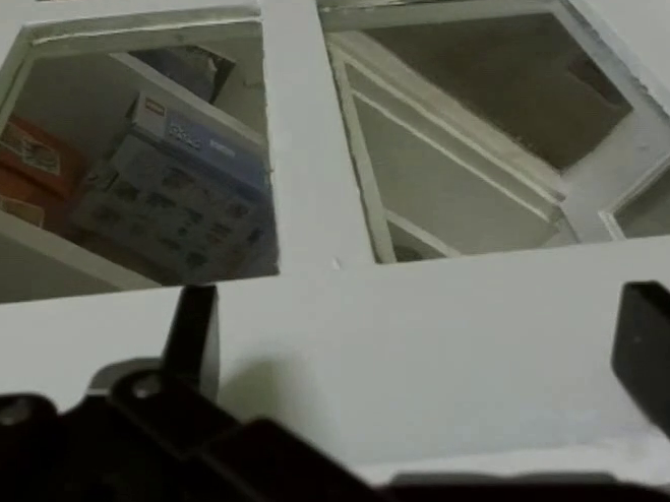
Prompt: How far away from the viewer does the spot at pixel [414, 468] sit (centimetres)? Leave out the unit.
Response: 15.8

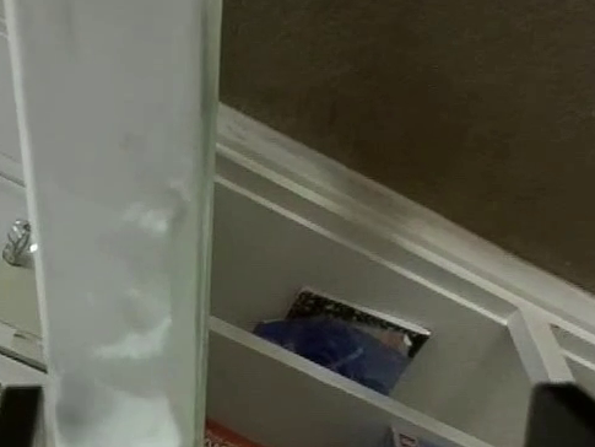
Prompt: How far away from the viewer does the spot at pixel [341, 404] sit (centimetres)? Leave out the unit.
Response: 93.1

